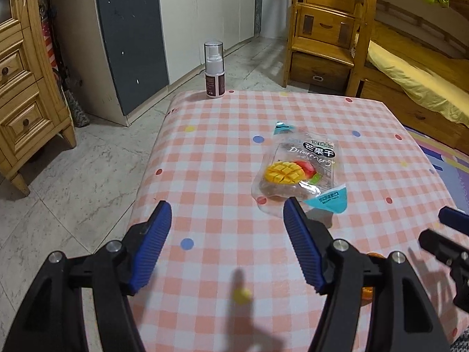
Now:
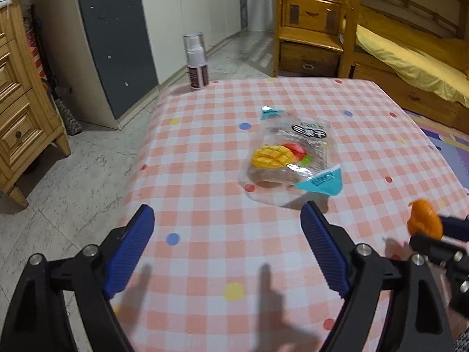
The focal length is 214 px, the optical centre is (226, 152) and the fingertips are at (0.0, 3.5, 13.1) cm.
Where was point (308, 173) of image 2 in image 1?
[316, 191]
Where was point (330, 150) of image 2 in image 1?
[337, 169]
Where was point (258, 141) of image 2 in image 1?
[270, 156]
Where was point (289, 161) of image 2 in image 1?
[300, 178]
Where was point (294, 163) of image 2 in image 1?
[304, 180]
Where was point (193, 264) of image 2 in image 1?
[205, 269]
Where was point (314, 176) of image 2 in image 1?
[321, 194]
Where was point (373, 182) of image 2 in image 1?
[374, 202]
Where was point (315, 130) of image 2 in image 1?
[324, 149]
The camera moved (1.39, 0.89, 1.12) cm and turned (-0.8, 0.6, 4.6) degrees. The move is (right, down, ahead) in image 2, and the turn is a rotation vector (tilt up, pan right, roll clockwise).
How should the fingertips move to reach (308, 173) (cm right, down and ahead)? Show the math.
Same point in image 1: (316, 191)
Lens distortion: small
Without the rotation = (316, 191) rotated by (0.8, -0.6, -4.6) degrees = (316, 181)
Disparity in x = 316 − 308 = 8 px, too small to triangulate
Estimated depth ≈ 18.0 cm
Right of the camera ≈ 7.2 cm
Down from the camera ≈ 1.9 cm
From the fingertips = (right, down, depth) − fingertips = (7.2, 1.9, 18.0) − (0.0, 3.5, 13.1) = (7.2, -1.6, 4.9) cm
If I closed now, would that point be between the fingertips? no
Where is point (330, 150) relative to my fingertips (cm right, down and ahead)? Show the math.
Same point in image 1: (337, 169)
Lens distortion: too large to triangulate
Estimated depth ≈ 22.8 cm
Right of the camera ≈ 12.0 cm
Down from the camera ≈ -0.2 cm
From the fingertips = (right, down, depth) − fingertips = (12.0, -0.2, 22.8) − (0.0, 3.5, 13.1) = (12.0, -3.7, 9.7) cm
If I closed now, would that point be between the fingertips? no
